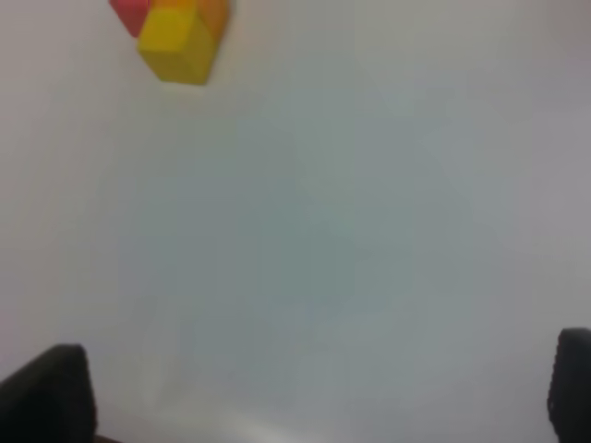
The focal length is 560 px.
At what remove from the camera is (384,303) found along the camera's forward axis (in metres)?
0.356

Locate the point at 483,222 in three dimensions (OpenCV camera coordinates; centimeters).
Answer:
(12.0, 0.0, 36.5)

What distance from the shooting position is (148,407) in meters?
0.352

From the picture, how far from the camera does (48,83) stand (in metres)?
0.470

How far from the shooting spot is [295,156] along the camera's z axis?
0.407 meters

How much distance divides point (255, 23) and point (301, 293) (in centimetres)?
23.0

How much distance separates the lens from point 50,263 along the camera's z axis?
1.327 ft

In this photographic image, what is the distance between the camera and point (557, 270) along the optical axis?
34.7 cm

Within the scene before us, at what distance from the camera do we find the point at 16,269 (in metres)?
0.406

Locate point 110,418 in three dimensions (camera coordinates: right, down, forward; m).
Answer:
(-0.116, 0.122, 0.353)

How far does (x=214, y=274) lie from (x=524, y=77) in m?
0.257

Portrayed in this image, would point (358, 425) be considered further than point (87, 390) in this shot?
Yes

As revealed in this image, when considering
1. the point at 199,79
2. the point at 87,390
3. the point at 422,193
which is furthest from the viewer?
the point at 199,79

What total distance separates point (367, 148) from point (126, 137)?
0.186 m

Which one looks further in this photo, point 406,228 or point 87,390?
point 406,228

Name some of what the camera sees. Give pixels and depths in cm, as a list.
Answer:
- yellow cube [176,41]: 41.1 cm

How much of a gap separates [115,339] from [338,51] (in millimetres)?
265

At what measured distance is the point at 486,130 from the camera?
1.278ft
